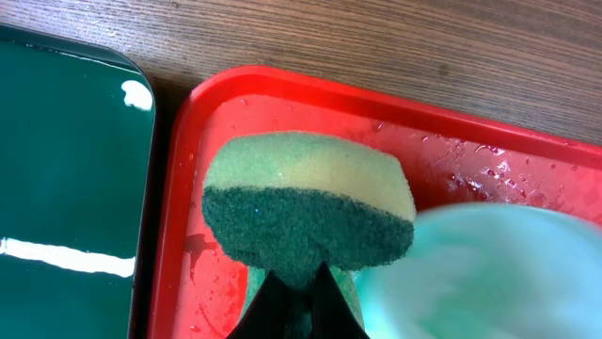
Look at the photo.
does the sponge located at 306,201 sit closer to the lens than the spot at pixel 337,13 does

yes

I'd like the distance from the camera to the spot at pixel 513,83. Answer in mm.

roughly 203 millimetres

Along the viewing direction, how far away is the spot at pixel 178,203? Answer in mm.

roughly 187 millimetres

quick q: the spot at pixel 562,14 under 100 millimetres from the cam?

no

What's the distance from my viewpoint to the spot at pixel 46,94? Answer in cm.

roughly 16.8 centimetres

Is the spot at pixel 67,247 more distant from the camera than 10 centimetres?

yes

